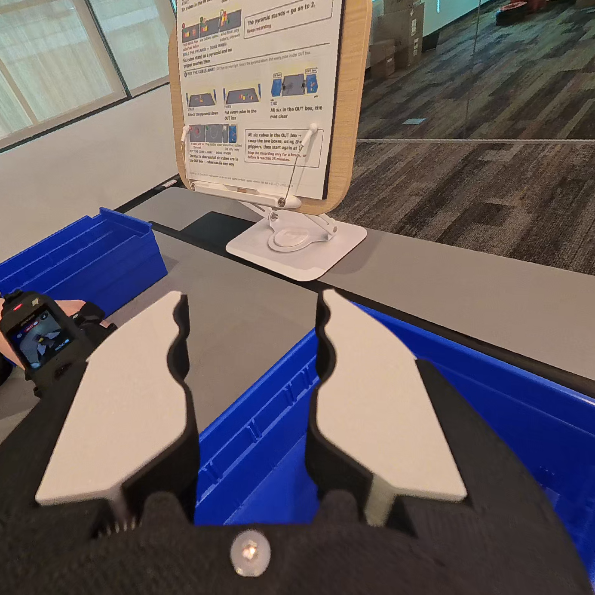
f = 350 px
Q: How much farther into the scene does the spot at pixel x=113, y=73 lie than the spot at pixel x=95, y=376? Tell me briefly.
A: Close to 2.615 m.
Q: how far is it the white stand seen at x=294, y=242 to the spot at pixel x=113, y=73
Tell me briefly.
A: 3.077 m
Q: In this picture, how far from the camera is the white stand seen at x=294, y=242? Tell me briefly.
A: Approximately 0.610 m.
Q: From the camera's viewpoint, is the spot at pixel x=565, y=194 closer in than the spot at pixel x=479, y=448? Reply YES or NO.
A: NO
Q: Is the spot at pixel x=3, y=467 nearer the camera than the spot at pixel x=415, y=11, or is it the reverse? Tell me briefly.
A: Looks like the spot at pixel x=3, y=467.
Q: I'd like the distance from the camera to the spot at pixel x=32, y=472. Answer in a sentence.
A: It's about 0.058 m away.
